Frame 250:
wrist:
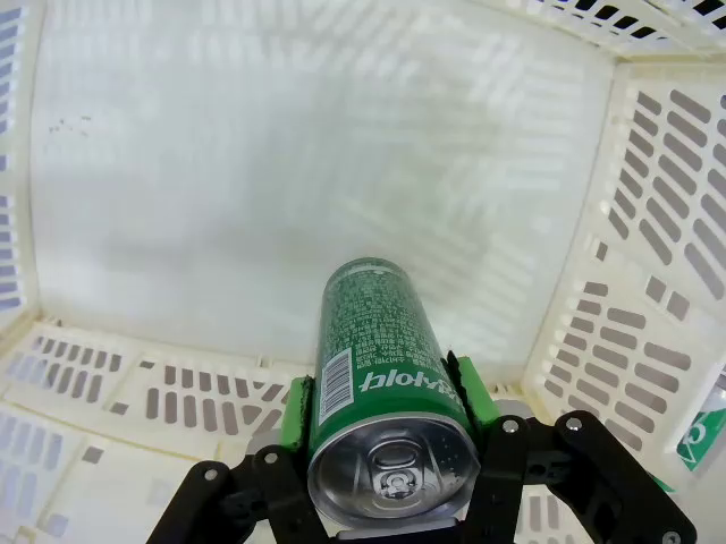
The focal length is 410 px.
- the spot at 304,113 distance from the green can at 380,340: 133 mm.
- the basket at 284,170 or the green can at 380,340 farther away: The basket.
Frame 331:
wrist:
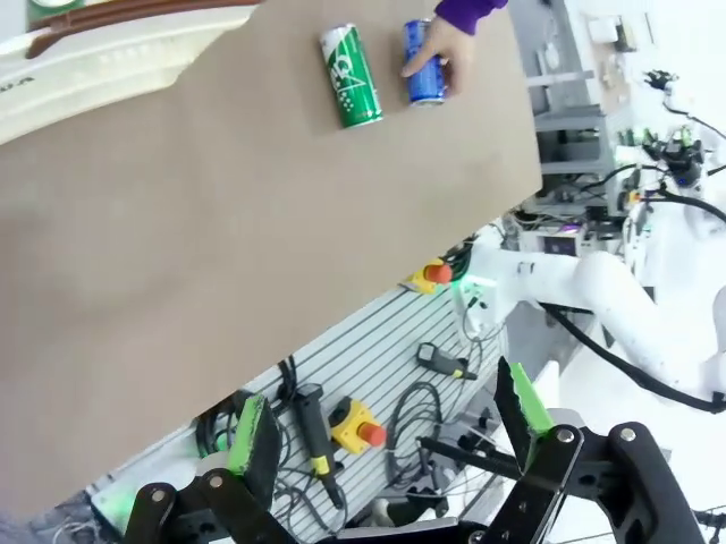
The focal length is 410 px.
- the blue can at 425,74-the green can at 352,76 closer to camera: The green can.
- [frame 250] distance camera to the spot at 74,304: 235 mm.
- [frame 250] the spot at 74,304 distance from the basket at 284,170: 178 mm.
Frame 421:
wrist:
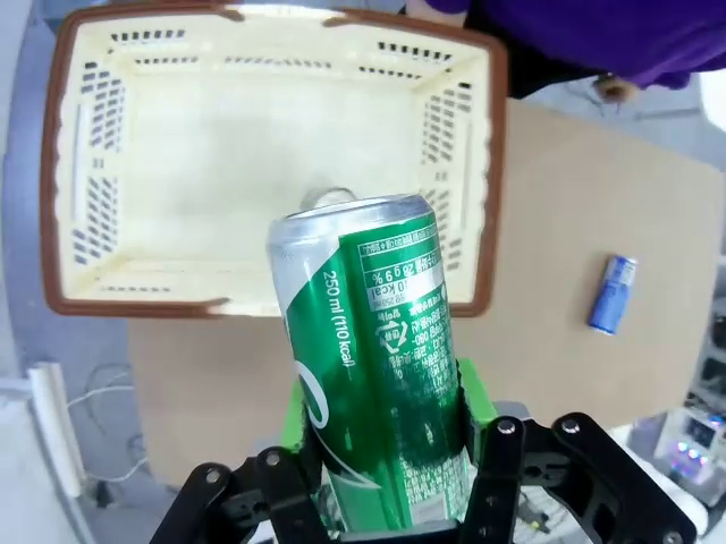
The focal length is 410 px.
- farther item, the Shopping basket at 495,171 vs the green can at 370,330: The Shopping basket.
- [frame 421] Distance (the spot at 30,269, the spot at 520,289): 1522 mm.
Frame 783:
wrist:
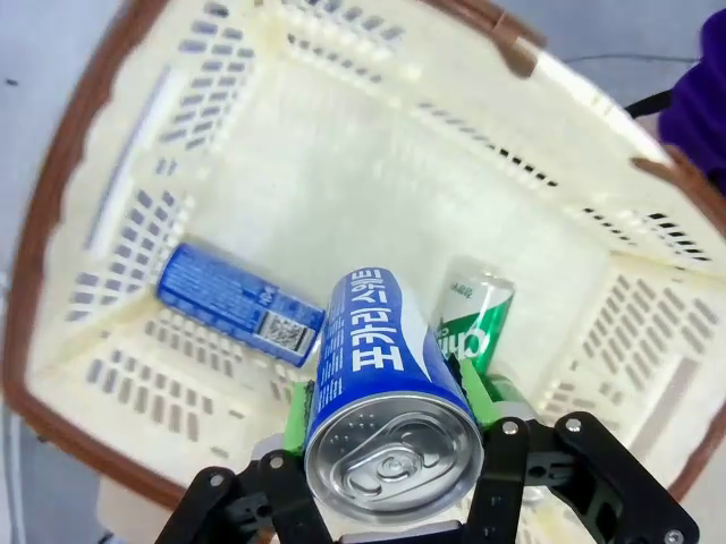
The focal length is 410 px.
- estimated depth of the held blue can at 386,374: 113 mm.
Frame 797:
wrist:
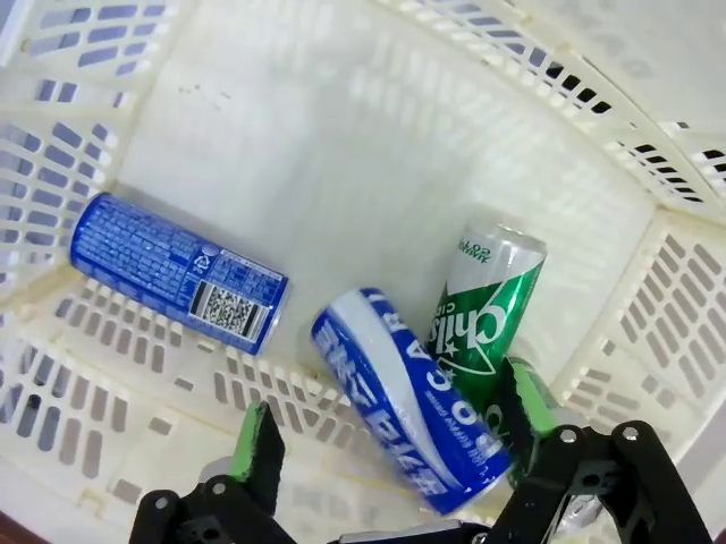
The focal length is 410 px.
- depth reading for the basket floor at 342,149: 235 mm.
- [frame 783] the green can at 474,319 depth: 303 mm.
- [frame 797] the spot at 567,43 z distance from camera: 139 mm.
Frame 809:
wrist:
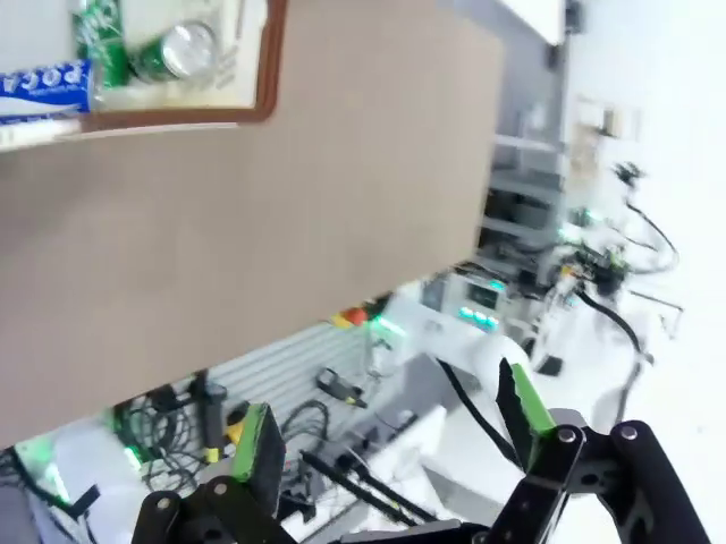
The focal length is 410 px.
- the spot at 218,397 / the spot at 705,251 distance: 4098 mm.
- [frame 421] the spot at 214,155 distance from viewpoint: 454 mm.
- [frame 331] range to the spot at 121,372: 356 mm.
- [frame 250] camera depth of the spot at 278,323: 249 mm.
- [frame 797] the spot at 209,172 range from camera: 233 mm.
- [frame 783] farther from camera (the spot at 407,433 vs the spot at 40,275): The spot at 40,275.
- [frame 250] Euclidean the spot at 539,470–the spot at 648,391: 106 mm.
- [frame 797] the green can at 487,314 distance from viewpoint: 219 mm.
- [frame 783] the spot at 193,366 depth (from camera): 268 mm.
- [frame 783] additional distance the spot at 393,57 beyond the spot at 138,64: 72 mm.
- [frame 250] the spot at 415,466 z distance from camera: 102 mm.
